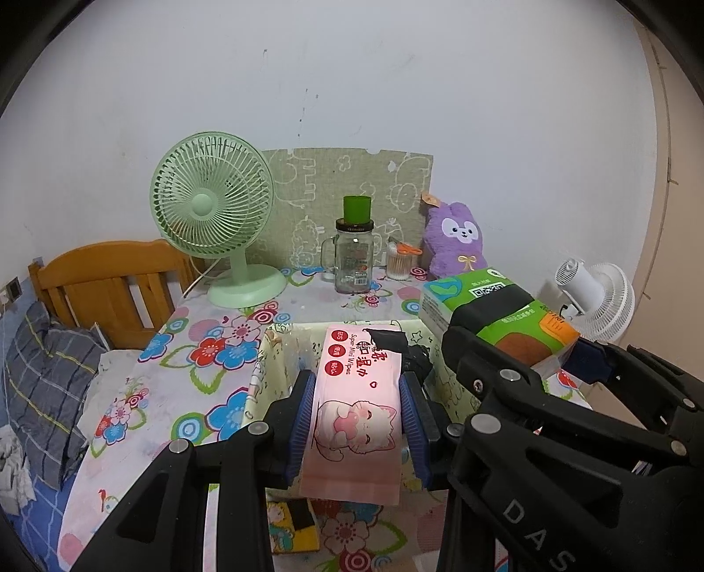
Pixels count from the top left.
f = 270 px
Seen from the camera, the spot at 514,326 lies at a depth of 10.3 cm.
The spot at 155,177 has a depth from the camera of 30.6 cm.
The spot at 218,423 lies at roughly 26.7 cm from the camera.
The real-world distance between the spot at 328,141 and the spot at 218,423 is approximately 55.5 cm.
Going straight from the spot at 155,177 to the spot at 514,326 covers 48.4 cm.
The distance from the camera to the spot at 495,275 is 13.7 cm.
